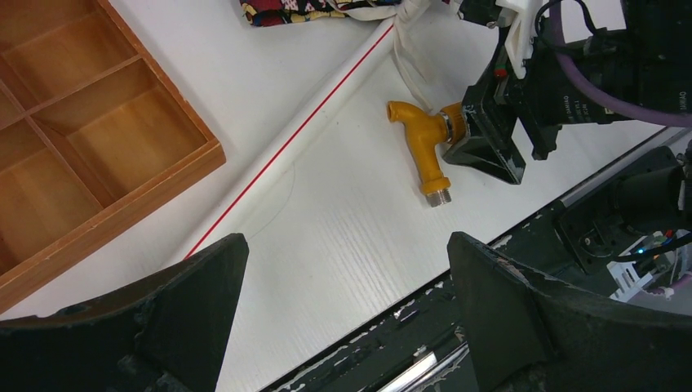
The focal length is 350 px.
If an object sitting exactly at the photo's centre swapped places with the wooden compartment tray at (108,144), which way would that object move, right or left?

left

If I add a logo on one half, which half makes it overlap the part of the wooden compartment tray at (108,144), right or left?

left

